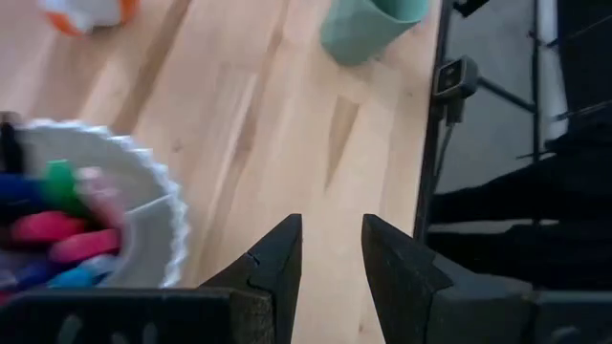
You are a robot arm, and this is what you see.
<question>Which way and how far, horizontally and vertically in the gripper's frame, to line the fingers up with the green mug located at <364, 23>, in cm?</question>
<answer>Right 4.5 cm and up 9.2 cm.</answer>
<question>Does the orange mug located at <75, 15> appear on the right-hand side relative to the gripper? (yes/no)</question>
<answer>No.</answer>
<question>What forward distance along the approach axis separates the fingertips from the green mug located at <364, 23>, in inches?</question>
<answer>9.5 in.</answer>
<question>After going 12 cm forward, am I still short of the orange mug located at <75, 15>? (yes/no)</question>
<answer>Yes.</answer>
